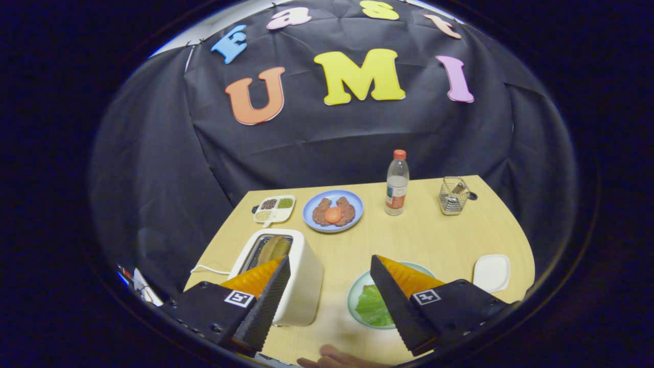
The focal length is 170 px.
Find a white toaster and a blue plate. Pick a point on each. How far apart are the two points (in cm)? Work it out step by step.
White toaster: at (298, 303), depth: about 19.7 cm
Blue plate: at (332, 194), depth: about 62.4 cm
Difference in the image plane: about 19.2 cm
Depth difference = 62.4 - 19.7 = 42.7 cm
Total distance = sqrt(difference in the image plane^2 + depth difference^2) = sqrt(19.2^2 + 42.7^2) = 46.8 cm
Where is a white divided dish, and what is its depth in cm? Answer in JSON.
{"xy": [280, 213], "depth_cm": 57.3}
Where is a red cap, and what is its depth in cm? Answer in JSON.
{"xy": [398, 154], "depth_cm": 38.8}
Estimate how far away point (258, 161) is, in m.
0.774
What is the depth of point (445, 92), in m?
0.488
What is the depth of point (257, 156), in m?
0.760
